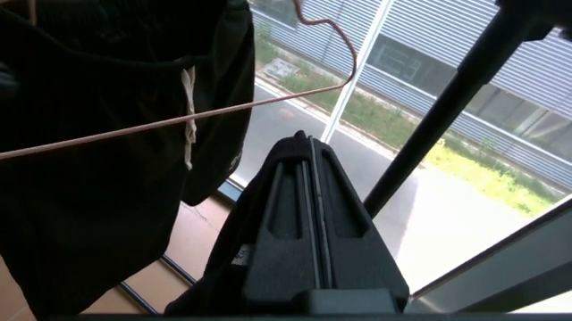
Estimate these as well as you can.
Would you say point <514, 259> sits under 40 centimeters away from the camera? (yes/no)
No

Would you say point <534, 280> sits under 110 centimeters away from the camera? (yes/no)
Yes

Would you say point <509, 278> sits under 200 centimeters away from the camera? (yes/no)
Yes

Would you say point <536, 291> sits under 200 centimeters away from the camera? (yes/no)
Yes

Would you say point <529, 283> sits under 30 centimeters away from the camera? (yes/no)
No

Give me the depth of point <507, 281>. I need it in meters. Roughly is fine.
0.78

